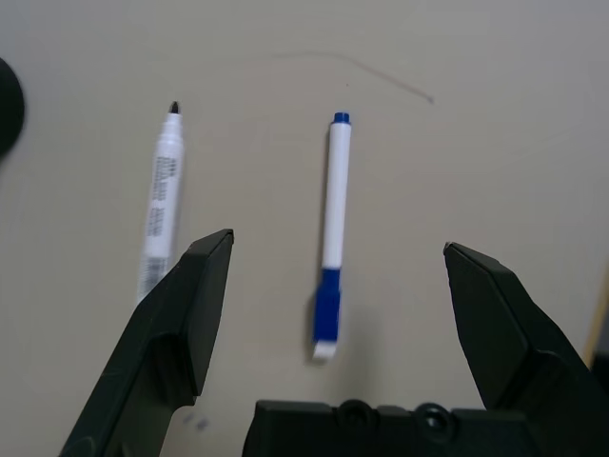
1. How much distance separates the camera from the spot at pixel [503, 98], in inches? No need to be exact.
7
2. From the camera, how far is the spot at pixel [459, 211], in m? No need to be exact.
0.19
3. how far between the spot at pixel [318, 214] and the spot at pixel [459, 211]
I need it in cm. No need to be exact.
7
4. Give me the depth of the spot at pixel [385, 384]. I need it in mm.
194
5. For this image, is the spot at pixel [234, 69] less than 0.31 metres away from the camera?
Yes
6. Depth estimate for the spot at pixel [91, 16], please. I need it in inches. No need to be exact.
8
